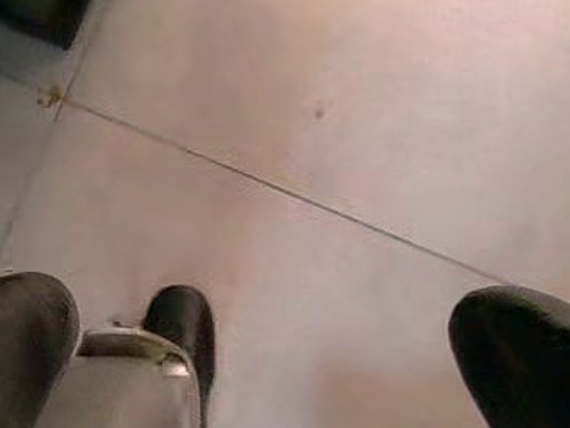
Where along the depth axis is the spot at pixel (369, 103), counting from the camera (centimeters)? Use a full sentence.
The distance between the lens and the spot at pixel (369, 103) is 63.2 cm.
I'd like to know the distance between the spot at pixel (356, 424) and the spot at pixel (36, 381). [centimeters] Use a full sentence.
The direct distance between the spot at pixel (356, 424) and the spot at pixel (36, 381) works out to 57.4 cm.
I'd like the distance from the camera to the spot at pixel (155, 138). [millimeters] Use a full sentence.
The camera sees the spot at pixel (155, 138) at a depth of 614 mm.
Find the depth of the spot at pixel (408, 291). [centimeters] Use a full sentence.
The estimated depth of the spot at pixel (408, 291) from the camera is 62.5 cm.
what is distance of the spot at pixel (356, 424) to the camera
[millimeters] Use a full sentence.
In camera coordinates, the spot at pixel (356, 424) has a depth of 618 mm.
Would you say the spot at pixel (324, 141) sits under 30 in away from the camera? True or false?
true
